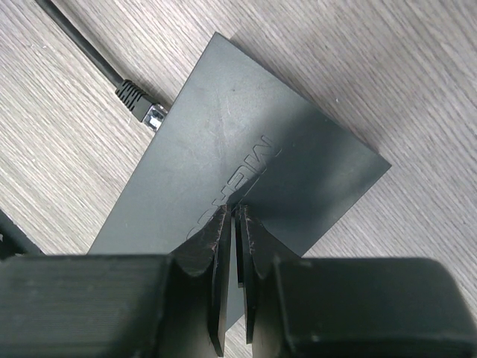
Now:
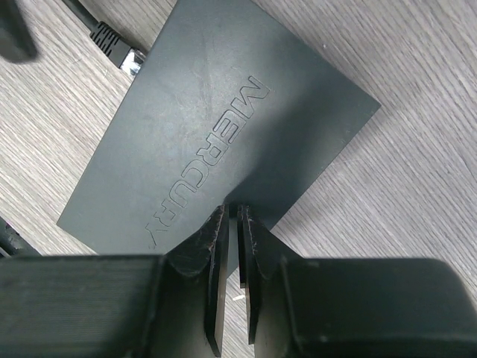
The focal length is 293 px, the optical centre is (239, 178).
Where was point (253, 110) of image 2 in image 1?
[265, 167]
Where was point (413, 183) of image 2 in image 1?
[427, 232]
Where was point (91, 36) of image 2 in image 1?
[116, 92]
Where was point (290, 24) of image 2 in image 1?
[303, 80]
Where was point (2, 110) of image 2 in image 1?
[38, 152]
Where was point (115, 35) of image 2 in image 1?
[138, 92]
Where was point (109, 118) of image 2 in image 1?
[132, 162]
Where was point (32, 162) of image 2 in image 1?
[63, 198]
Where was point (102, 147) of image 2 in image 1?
[125, 194]
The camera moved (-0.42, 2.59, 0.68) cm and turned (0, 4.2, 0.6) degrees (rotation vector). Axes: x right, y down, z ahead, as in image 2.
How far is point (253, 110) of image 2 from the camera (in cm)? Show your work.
Same point in image 1: (265, 167)
Lens distortion: small
Corrected for the turn = (265, 167) rotated by (0, -4.2, -0.6) degrees = (243, 167)
Parallax in y = 167 − 110 = 57 px
Pixels from centre = 167 − 178 = -11 px
Depth = (focal length × move down − pixels from centre × move ahead) / parallax = (293 × 2.59 − (-11) × 0.68) / 57 = (758.87 − (-7.48)) / 57 = 766.35 / 57 = 13.4 cm
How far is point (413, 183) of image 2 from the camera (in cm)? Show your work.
Same point in image 1: (427, 232)
Lens distortion: small
Corrected for the turn = (427, 232) rotated by (0, -4.2, -0.6) degrees = (399, 228)
Parallax in y = 228 − 183 = 45 px
Pixels from centre = 228 − 178 = 50 px
Depth = (focal length × move down − pixels from centre × move ahead) / parallax = (293 × 2.59 − 50 × 0.68) / 45 = (758.87 − 34) / 45 = 724.87 / 45 = 16.1 cm
